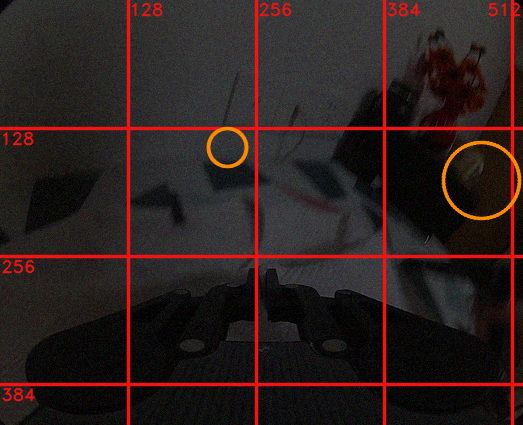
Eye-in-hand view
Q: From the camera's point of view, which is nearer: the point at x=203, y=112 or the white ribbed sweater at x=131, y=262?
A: the white ribbed sweater at x=131, y=262
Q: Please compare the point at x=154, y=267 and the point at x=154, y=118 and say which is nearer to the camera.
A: the point at x=154, y=267
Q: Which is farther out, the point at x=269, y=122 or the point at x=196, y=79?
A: the point at x=269, y=122
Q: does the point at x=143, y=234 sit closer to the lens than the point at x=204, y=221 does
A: yep
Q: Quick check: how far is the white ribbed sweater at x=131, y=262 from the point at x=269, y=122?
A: 29.8 cm
